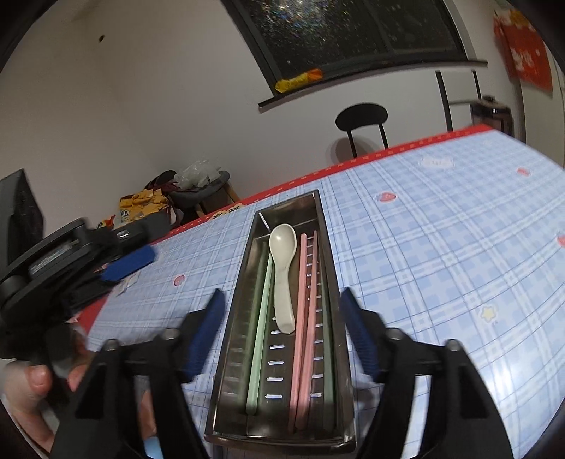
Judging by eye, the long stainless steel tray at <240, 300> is 19.0cm from the camera.
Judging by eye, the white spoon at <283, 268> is 22.8cm from the camera.
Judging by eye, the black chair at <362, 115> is 80.6cm from the camera.
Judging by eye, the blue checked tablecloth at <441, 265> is 16.3cm from the camera.
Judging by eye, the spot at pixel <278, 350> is 17.5cm from the camera.
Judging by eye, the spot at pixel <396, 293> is 16.8cm from the camera.
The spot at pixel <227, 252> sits 34.4cm from the camera.
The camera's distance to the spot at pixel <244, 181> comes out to 122.0cm.
